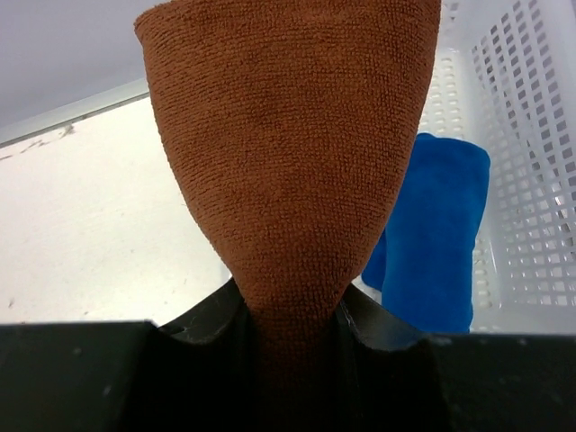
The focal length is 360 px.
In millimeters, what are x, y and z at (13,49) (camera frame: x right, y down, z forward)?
(-247, -151, 307)

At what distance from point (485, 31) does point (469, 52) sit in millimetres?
27

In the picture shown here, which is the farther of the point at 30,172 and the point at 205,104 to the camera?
the point at 30,172

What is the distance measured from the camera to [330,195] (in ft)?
0.32

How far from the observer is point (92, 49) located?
32.8 centimetres

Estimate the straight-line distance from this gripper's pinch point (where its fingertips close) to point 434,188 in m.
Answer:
0.18

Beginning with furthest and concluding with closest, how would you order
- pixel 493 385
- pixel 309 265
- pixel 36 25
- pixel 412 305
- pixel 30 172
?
pixel 30 172 → pixel 36 25 → pixel 412 305 → pixel 309 265 → pixel 493 385

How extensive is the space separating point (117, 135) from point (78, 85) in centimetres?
6.1

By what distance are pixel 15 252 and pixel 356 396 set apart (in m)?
0.45

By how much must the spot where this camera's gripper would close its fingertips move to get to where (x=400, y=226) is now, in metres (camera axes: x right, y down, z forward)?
(0.085, -0.014, 0.134)

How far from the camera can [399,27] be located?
0.337ft

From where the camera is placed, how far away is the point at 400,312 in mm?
270

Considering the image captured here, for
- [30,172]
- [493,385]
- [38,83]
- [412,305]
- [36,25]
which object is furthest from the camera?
[30,172]

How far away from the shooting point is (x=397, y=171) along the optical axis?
0.11 metres

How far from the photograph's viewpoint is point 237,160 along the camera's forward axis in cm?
9.9

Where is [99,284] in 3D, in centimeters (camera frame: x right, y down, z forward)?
(-20.4, 6.6, 36.6)

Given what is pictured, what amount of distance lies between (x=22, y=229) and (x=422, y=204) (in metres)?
0.42

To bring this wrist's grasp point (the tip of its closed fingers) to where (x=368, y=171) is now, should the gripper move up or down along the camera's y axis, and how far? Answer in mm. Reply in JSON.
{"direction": "up", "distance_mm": 32}

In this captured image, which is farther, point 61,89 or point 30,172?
point 30,172

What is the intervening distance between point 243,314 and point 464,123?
1.127 feet

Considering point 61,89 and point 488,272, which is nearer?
point 488,272

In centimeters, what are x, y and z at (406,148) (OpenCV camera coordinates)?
(3.5, -2.3, 11.1)

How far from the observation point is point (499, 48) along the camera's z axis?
12.28 inches

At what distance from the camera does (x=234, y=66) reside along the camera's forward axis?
98 millimetres

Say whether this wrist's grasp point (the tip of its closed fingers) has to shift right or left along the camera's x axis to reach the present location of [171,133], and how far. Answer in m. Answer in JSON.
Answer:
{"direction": "left", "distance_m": 0.036}

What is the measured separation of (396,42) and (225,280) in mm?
291

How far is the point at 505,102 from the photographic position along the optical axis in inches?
12.32
